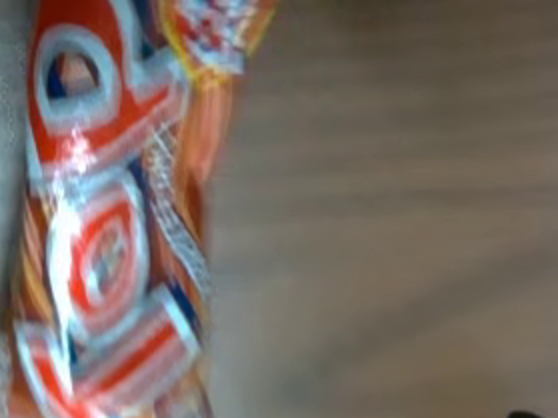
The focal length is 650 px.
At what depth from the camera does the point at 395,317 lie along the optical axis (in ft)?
0.559

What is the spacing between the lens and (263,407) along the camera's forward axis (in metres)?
0.172

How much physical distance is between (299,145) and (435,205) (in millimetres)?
39

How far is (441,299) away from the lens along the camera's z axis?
0.566 feet

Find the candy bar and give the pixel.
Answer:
[113,253]

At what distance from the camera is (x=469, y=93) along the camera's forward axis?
0.467 ft

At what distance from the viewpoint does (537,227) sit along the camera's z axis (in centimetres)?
17.0

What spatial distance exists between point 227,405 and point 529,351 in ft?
0.288

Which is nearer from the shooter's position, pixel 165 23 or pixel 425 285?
pixel 165 23

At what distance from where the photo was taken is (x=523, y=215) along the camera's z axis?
0.167m

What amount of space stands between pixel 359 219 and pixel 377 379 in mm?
55

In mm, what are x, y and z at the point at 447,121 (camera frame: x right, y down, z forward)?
(33, -18, 144)

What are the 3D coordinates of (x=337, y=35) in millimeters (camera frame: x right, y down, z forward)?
(10, -32, 125)

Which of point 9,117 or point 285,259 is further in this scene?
point 285,259

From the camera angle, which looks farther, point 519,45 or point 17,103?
point 519,45

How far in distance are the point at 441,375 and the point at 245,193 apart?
9.0 centimetres

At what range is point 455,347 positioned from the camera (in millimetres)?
185

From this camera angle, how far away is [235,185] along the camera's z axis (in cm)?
13.3
